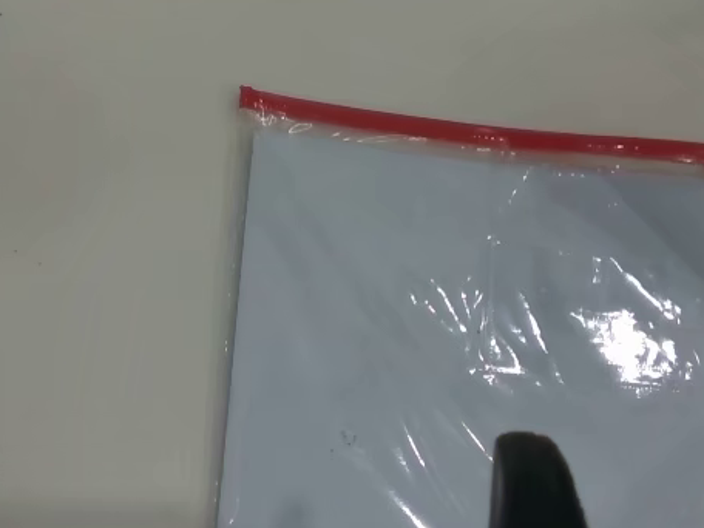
<question>What's the depth to the surface at (73,408)?</question>
<answer>377 mm</answer>
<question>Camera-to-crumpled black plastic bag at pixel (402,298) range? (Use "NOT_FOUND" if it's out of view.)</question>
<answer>NOT_FOUND</answer>
<question>From where this photo was taken, how far away is the bag at pixel (505,338)? (Use "NOT_FOUND" if it's out of view.)</question>
<answer>411 mm</answer>
